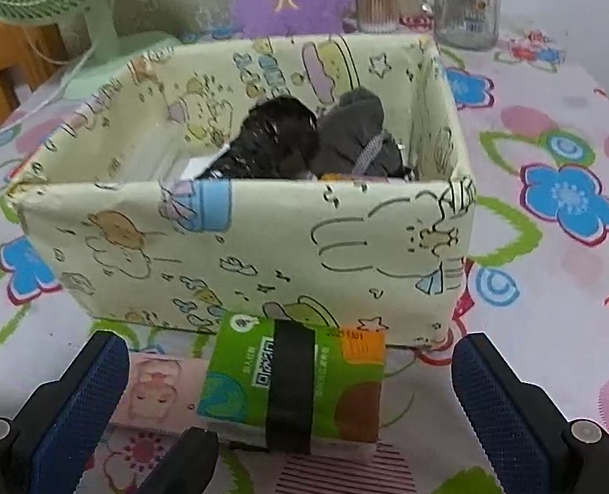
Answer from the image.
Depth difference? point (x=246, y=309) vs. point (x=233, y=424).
33 millimetres

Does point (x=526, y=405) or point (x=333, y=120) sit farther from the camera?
point (x=333, y=120)

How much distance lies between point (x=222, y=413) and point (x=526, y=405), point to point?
118 millimetres

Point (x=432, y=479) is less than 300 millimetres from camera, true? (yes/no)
yes

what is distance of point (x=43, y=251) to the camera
192 millimetres

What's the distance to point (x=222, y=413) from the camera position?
165 millimetres

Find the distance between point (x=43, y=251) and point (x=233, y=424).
123 millimetres

